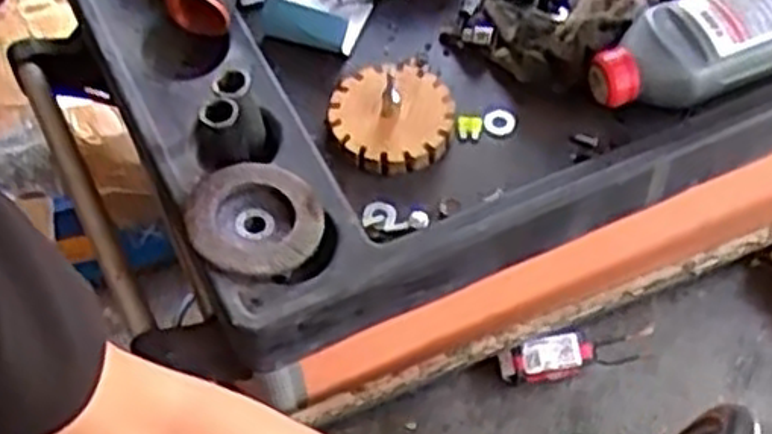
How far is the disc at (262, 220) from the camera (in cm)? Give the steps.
Edge pixels: (183, 220), (325, 220)
True size: about 9.8 cm
Size in the image = 325 - 183 = 142 px
Focal length: about 970 px
Distance = focal length * true size / size in the image = 970 * 9.8 / 142 = 66.9 cm
